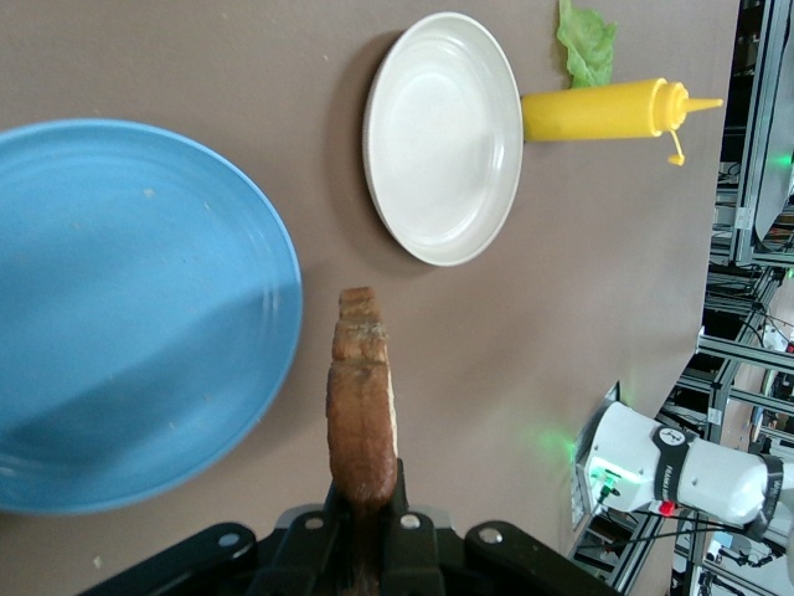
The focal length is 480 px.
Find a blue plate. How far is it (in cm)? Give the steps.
Pixel: (150, 273)
Endpoints: (150, 127), (150, 496)
Apparent span = 496 − 127 = 369 px
Physical span ≈ 20.2 cm
Depth = focal length × physical span / apparent span = 480 × 20.2 / 369 = 26.3 cm
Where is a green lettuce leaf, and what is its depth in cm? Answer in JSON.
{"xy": [588, 37], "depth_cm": 56.5}
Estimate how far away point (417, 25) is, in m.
0.352
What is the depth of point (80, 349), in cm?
24.8
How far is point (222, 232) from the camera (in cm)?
29.4
